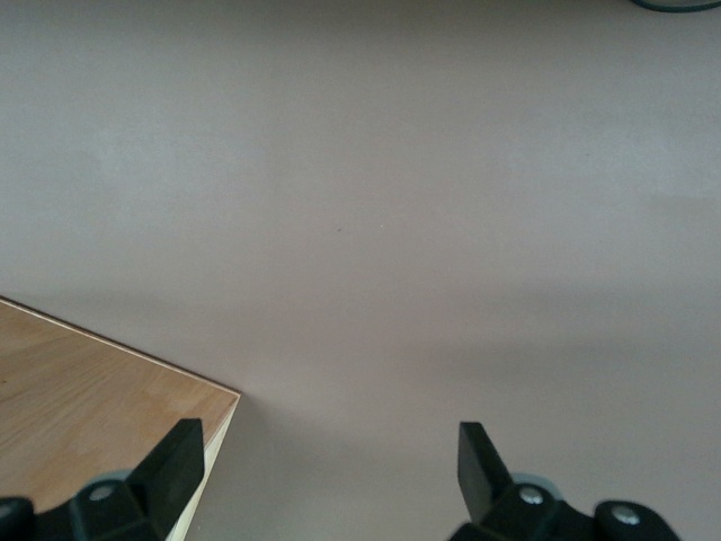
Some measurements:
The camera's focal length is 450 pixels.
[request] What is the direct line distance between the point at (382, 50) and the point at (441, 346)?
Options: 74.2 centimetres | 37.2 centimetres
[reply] 37.2 centimetres
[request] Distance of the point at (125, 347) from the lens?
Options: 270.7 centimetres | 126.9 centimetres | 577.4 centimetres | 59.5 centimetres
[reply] 59.5 centimetres
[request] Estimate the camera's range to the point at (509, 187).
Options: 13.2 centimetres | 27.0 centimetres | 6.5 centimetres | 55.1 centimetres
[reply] 55.1 centimetres
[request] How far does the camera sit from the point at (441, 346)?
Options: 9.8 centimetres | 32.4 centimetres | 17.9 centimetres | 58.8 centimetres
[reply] 58.8 centimetres
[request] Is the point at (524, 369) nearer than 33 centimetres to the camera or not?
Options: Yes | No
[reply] No
